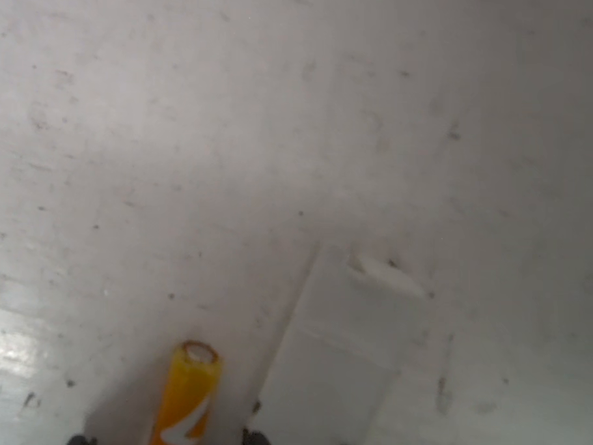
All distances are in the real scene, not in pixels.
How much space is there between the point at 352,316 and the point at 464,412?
3.4 centimetres

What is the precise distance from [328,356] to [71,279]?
0.188 ft

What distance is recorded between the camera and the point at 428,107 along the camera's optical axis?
0.099 meters

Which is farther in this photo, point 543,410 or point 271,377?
point 543,410

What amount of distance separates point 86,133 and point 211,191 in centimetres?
2.7

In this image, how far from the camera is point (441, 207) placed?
10.4cm

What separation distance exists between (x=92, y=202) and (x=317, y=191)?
0.046 metres

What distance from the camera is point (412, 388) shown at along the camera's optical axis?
11.0 cm

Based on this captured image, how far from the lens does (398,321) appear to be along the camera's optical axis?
0.106 m

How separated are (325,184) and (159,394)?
55 mm

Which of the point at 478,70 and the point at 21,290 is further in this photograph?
the point at 478,70

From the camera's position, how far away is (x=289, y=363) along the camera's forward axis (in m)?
0.100

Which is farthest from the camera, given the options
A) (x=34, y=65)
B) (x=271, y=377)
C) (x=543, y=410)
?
(x=543, y=410)

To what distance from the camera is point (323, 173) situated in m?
0.094

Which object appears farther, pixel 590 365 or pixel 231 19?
pixel 590 365

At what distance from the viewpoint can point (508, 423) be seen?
119 millimetres

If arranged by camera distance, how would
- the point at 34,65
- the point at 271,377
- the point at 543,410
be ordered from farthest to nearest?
the point at 543,410 > the point at 271,377 > the point at 34,65

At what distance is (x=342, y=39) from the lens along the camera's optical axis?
9.0 cm

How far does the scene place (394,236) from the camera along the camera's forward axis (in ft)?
0.334

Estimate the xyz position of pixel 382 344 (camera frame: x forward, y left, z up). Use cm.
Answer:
(10.6, -1.7, -2.5)

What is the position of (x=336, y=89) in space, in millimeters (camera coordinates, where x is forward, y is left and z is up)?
(92, -7, 25)

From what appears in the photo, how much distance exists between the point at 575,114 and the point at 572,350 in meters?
0.048

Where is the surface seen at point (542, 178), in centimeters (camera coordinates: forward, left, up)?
(10.9, -4.8, 0.9)
